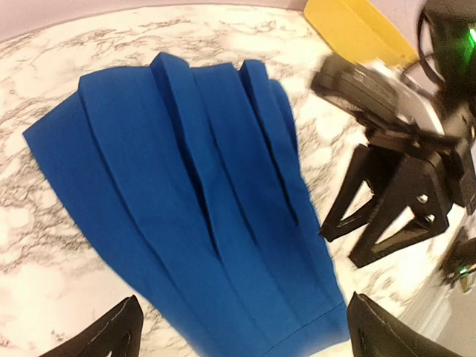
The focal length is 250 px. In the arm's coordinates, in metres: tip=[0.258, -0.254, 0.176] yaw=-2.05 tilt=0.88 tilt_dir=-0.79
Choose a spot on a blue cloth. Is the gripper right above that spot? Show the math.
Blue cloth: pixel (169, 159)
Spot straight below the gripper: (194, 296)
Gap right in the image ≈ -0.034 m
Gap up in the image ≈ 0.135 m
Image right, in the arm's axes = (cos(yaw), sin(yaw)) = (cos(-2.05), sin(-2.05)) = (-0.461, -0.887)
Image up, in the arm's axes = (-sin(yaw), cos(yaw)) = (0.887, -0.461)
Move = gap right × image right + gap up × image up = -0.034 × (-0.461, -0.887) + 0.135 × (0.887, -0.461) = (0.135, -0.032) m
Goal = tip + move = (0.258, -0.254) + (0.135, -0.032) = (0.393, -0.286) m
Length of the move = √(0.135² + (-0.032)²) = 0.139 m
Lined up (within 0.02 m)? 0.139 ≥ 0.02, so no
